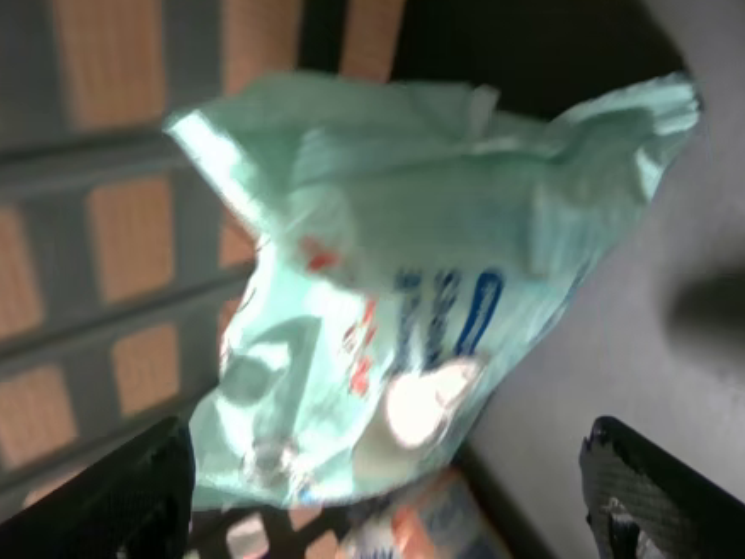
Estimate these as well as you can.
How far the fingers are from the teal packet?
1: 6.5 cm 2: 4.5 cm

2

